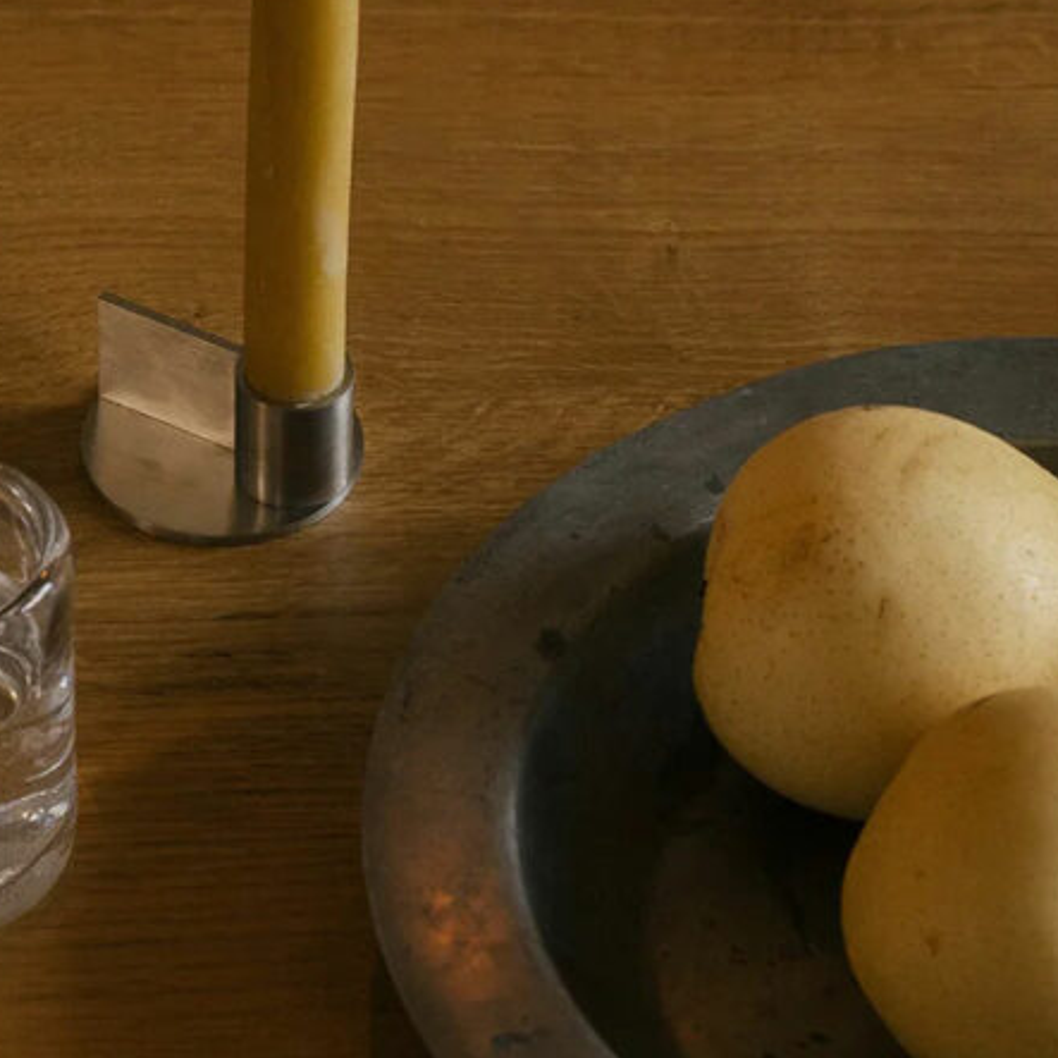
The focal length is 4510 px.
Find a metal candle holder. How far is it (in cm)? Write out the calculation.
Pixel: (208, 438)
Edges: (99, 380), (340, 500)
Size in the image = √((340 - 99)² + (500 - 380)²) = 269 px
Physical size ≈ 6.5 cm
Depth = focal length × physical size / size in the image = 4510 × 6.5 / 269 = 109.0 cm
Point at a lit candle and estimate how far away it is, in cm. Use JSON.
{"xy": [302, 22], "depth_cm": 99.7}
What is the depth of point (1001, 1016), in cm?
86.9
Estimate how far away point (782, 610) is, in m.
0.93
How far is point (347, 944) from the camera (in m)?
0.96
